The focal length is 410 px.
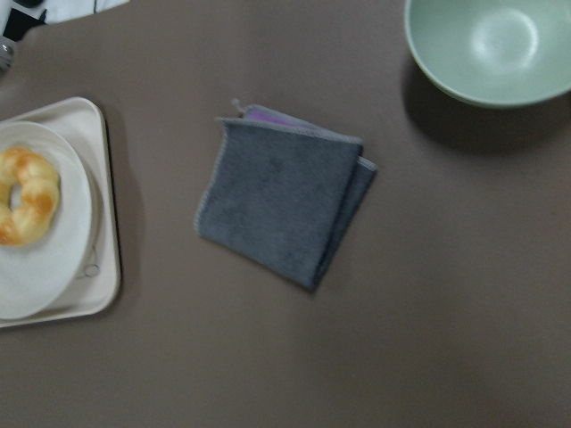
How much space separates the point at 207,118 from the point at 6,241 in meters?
0.24

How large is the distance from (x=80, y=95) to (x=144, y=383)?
0.30 metres

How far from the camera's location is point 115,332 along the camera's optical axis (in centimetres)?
40.0

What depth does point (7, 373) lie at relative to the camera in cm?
43.9

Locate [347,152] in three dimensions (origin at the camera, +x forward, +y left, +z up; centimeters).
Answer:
(33.3, -4.9, 4.8)

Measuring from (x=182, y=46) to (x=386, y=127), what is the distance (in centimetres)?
21.6

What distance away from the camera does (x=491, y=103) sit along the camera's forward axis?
10.46 inches

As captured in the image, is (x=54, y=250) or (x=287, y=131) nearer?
(x=287, y=131)

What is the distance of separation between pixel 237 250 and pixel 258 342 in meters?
0.08

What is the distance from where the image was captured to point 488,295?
304mm

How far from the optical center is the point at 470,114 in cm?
31.7

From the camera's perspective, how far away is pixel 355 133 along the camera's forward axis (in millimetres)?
343

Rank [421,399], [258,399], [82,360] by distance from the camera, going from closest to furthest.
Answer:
[421,399]
[258,399]
[82,360]

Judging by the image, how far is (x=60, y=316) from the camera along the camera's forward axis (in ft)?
1.35

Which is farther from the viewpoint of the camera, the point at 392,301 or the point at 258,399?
the point at 258,399

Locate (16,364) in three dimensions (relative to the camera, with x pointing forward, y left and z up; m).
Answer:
(0.436, 0.287, -0.161)

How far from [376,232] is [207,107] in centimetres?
19.6

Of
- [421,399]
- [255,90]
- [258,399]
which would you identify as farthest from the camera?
[255,90]

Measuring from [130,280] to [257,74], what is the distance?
0.23 metres

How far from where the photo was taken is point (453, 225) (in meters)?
0.32

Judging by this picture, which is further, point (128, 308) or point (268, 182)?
point (128, 308)

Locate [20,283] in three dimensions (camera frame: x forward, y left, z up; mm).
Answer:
(435, 281, -76)

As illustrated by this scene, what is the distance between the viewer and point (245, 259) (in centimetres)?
36.5
